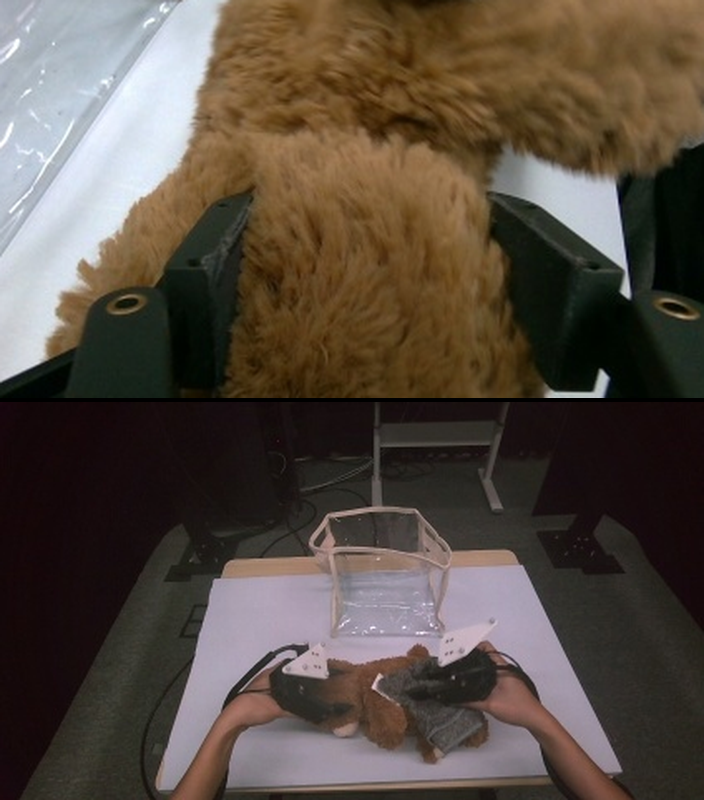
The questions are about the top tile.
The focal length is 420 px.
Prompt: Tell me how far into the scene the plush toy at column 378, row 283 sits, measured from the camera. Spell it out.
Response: Eight centimetres

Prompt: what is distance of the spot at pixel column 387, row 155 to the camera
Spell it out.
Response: Eleven centimetres

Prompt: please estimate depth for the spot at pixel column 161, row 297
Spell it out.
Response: Seven centimetres

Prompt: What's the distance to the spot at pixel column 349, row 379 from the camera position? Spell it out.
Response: Eight centimetres

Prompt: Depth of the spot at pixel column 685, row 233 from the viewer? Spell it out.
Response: Twenty-eight centimetres

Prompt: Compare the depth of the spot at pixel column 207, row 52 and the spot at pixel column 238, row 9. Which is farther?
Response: The spot at pixel column 207, row 52

